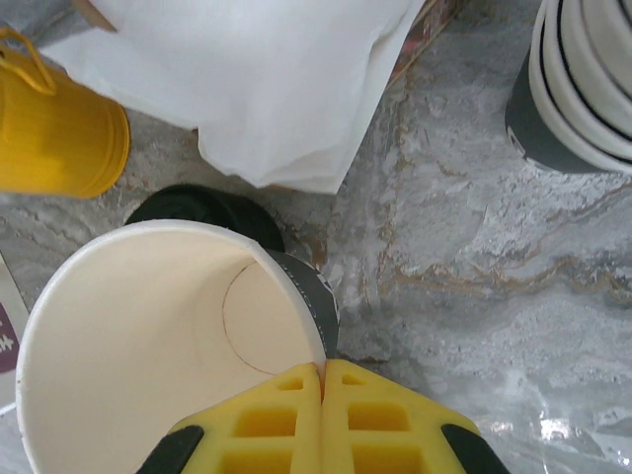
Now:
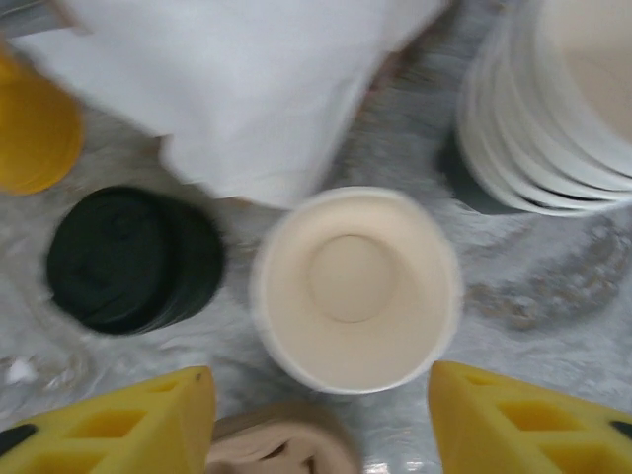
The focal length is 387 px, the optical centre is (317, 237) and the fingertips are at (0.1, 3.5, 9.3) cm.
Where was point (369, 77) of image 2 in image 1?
[412, 25]
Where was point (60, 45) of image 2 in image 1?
[89, 47]
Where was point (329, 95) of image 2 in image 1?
[366, 56]
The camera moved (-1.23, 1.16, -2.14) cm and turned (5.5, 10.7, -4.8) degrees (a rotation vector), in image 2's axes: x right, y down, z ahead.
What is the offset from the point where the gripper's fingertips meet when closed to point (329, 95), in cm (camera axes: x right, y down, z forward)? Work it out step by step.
Same point in image 1: (366, 56)
Lens distortion: small
Corrected for the turn = (366, 56) rotated by (-5.5, -10.7, 4.8) degrees = (306, 102)
Parallax in x = 306 - 329 = -23 px
Pixels from centre = 306 - 317 = -11 px
Depth = (focal length × move right - pixels from centre × move ahead) / parallax = (387 × (-1.23) - (-11) × (-2.14)) / (-23) = (-476.01 - 23.54) / (-23) = -499.55 / (-23) = 21.7 cm
Right of the camera = (x - centre x) × depth / focal length = (329 - 317) × 21.7 / 387 = 0.7 cm
Down from the camera = (y - centre y) × depth / focal length = (95 - 237) × 21.7 / 387 = -8.0 cm
From the fingertips = (right, down, depth) - fingertips = (0.7, -8.0, 21.7) - (0.1, 3.5, 9.3) = (0.6, -11.5, 12.4) cm
Is that point where the fingertips would close? no
